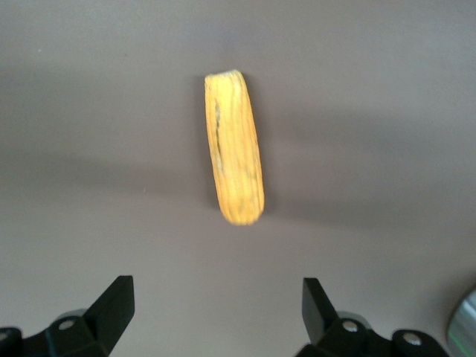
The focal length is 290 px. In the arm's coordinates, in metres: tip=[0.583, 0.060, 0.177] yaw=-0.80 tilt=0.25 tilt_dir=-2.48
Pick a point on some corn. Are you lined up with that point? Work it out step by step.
Corn: at (234, 147)
Where the gripper would land: (230, 192)
Offset right in the image: about 0.004 m
Offset up in the image: about 0.045 m
Image right, in the arm's axes = (cos(yaw), sin(yaw)) = (cos(-0.80), sin(-0.80)) = (0.697, -0.717)
Image up, in the arm's axes = (-sin(yaw), cos(yaw)) = (0.717, 0.697)
Move = offset right * image right + offset up * image up = 0.004 * (0.697, -0.717) + 0.045 * (0.717, 0.697) = (0.035, 0.028) m
Goal = tip + move = (0.583, 0.060) + (0.035, 0.028) = (0.618, 0.088) m
Length of the move = sqrt(0.035^2 + 0.028^2) = 0.045 m
Lined up (within 0.02 m)? 0.045 >= 0.02, so no
